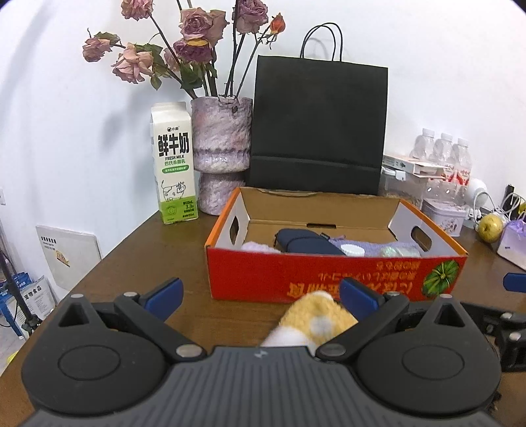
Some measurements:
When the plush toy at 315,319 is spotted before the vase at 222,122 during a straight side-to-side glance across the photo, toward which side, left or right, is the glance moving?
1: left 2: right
1
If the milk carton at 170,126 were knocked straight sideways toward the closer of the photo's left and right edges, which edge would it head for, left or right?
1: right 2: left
2
